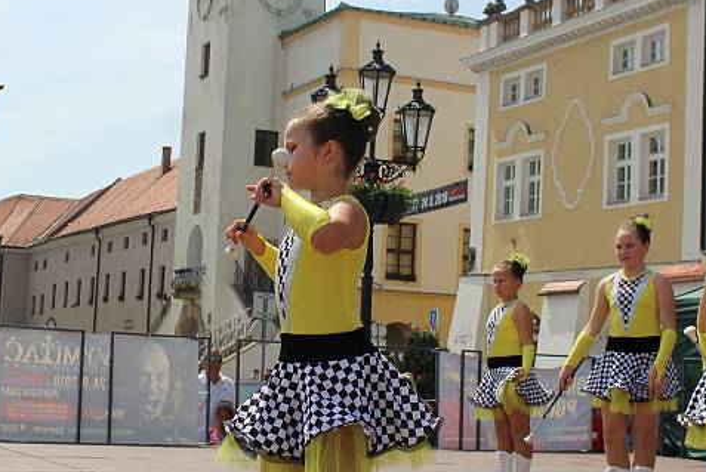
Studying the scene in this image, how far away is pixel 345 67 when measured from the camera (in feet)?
163

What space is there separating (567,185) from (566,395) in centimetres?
1639

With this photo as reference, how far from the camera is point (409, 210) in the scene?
1777 centimetres

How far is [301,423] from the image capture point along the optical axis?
4.67 meters

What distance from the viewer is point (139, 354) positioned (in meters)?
17.2

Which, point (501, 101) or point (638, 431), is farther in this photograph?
point (501, 101)

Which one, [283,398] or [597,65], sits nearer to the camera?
[283,398]

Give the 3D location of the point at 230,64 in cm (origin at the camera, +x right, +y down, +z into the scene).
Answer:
(-478, -669, 5302)

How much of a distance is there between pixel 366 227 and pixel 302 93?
157ft

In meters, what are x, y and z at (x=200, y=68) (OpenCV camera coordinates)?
(-6.21, -6.81, 55.38)

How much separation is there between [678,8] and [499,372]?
75.4 feet

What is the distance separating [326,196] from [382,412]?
2.64 ft

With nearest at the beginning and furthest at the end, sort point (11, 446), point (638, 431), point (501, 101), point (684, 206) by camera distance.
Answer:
1. point (638, 431)
2. point (11, 446)
3. point (684, 206)
4. point (501, 101)

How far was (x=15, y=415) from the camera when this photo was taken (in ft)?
52.6

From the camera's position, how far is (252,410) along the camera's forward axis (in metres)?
4.78

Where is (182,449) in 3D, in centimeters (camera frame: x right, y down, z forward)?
(-205, 257, 1630)

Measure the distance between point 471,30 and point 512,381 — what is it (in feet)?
141

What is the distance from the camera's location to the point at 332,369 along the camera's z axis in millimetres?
4683

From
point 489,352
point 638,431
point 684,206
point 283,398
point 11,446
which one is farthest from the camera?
point 684,206

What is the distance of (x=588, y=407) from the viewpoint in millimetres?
19903

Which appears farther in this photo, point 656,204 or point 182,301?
point 182,301

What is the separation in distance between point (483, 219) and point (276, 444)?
1350 inches

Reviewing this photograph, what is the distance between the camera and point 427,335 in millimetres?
38480
